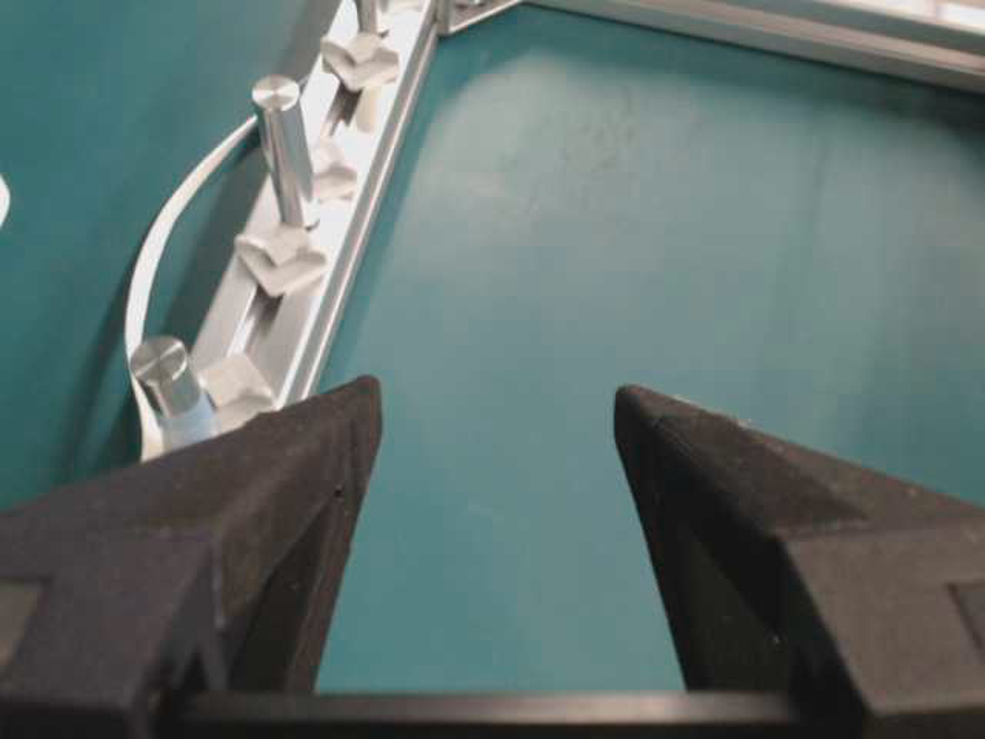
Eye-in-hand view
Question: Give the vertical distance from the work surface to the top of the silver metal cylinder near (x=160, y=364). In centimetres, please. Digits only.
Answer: 8.4

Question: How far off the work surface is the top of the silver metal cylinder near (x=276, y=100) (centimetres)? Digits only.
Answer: 8.3

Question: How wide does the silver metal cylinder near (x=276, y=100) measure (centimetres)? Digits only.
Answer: 1.1

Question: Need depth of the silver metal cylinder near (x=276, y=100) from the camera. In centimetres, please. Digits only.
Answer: 24.4

